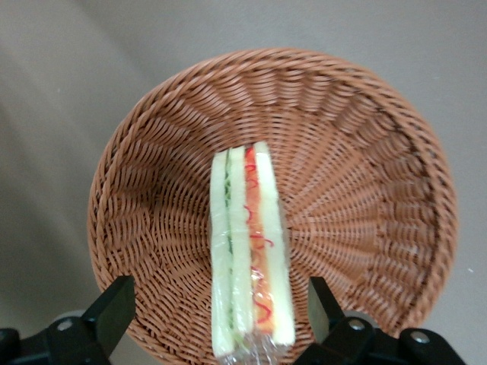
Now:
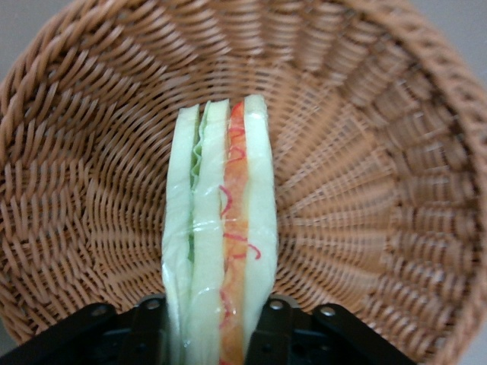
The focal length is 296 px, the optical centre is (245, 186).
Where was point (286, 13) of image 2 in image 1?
[292, 81]
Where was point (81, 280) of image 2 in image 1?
[154, 276]
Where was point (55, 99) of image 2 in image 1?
[139, 150]
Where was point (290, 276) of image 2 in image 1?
[308, 260]
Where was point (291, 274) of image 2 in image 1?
[309, 258]
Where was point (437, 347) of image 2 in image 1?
[417, 300]
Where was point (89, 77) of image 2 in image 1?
[159, 133]
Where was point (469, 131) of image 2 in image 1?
[421, 149]
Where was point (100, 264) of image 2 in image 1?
[166, 263]
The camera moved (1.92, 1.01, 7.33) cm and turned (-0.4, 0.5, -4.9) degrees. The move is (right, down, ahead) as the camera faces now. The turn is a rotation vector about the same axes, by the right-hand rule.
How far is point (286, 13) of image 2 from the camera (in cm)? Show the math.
Same point in image 1: (292, 81)
Lens distortion: small
Without the rotation = (292, 81) rotated by (0.4, -0.5, 4.9) degrees = (298, 83)
Disparity in y = 83 - 13 = 70 px
Pixels from centre = 83 - 186 = -103 px
Depth = (focal length * move down - pixels from centre * move ahead) / disparity = (296 * 1.01 - (-103) * 7.33) / 70 = (298.96 - (-754.99)) / 70 = 1053.95 / 70 = 15.1 cm
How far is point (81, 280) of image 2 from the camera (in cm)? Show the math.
Same point in image 1: (154, 276)
Lens distortion: small
Without the rotation = (154, 276) rotated by (0.4, -0.5, 4.9) degrees = (144, 266)
Disparity in x = 144 - 81 = 63 px
Pixels from centre = 144 - 245 = -101 px
Depth = (focal length * move right - pixels from centre * move ahead) / disparity = (296 * 1.92 - (-101) * 7.33) / 63 = (568.32 - (-740.33)) / 63 = 1308.65 / 63 = 20.8 cm
